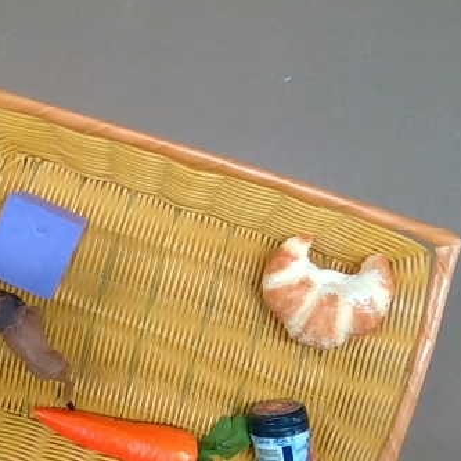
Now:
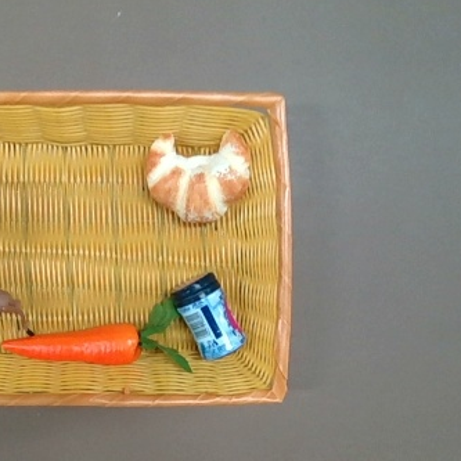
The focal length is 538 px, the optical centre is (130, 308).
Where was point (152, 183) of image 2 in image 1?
[272, 286]
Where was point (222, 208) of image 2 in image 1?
[342, 339]
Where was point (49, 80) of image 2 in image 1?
[183, 127]
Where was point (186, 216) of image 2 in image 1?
[298, 336]
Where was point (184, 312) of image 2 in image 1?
[260, 443]
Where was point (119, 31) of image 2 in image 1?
[282, 97]
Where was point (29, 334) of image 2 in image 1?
[69, 406]
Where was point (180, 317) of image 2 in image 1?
[251, 445]
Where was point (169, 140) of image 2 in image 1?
[306, 243]
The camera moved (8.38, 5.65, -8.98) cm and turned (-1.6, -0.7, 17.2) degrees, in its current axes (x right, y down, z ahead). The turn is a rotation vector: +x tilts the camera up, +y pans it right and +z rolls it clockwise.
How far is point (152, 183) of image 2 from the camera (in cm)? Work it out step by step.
Match in image 1: (272, 286)
Lens distortion: small
Without the rotation = (272, 286) rotated by (1.6, 0.7, -17.2) degrees = (264, 229)
Disparity in x = 264 − 152 = 112 px
Pixels from centre = 264 − 130 = 134 px
Depth = (focal length × move right − pixels from centre × move ahead) / disparity = (538 × 8.38 − 134 × (-8.98)) / 112 = (4508.44 − (-1203.32)) / 112 = 5711.76 / 112 = 51.0 cm
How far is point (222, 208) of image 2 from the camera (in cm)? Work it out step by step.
Match in image 1: (342, 339)
Lens distortion: small
Without the rotation = (342, 339) rotated by (1.6, 0.7, -17.2) degrees = (347, 259)
Disparity in x = 347 − 222 = 125 px
Pixels from centre = 347 − 130 = 217 px
Depth = (focal length × move right − pixels from centre × move ahead) / disparity = (538 × 8.38 − 217 × (-8.98)) / 125 = (4508.44 − (-1948.66)) / 125 = 6457.1 / 125 = 51.7 cm
